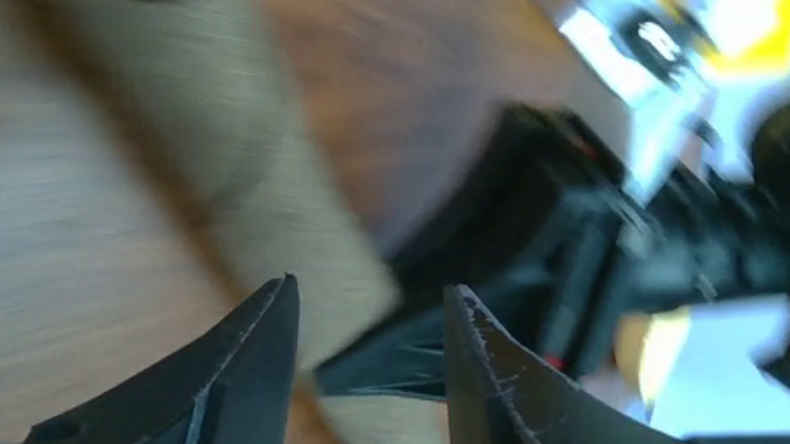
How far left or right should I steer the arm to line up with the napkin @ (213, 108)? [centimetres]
Left by 4.8 cm.
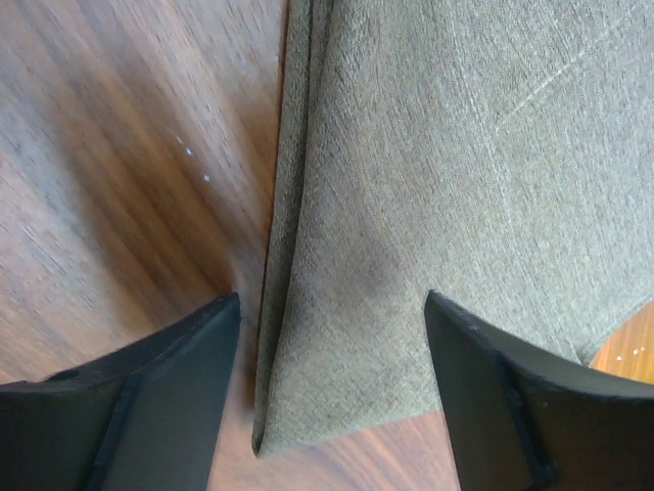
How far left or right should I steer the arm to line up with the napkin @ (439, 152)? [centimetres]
Right by 4.3 cm.
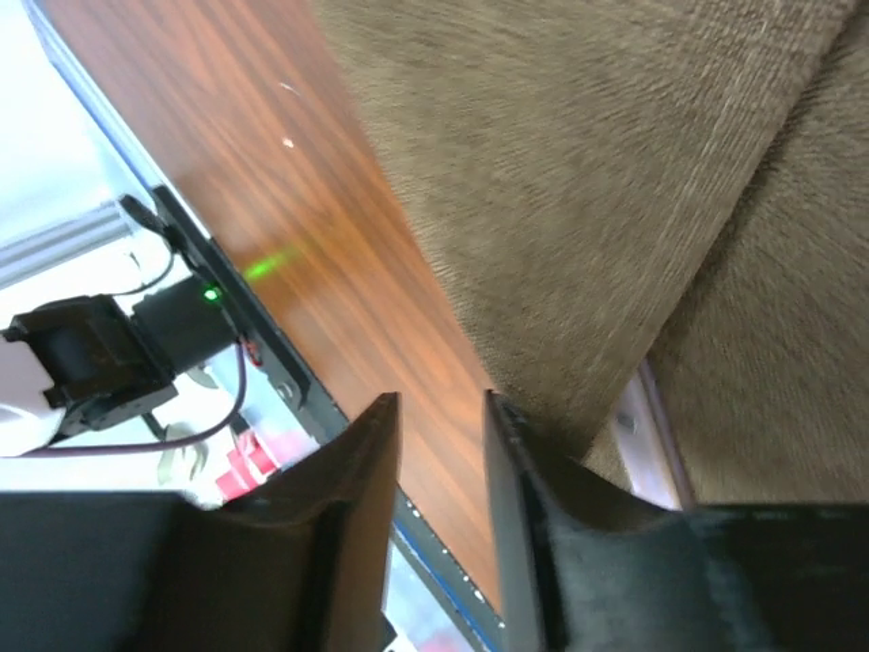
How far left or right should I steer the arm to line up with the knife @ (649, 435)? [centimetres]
Right by 4.9 cm.
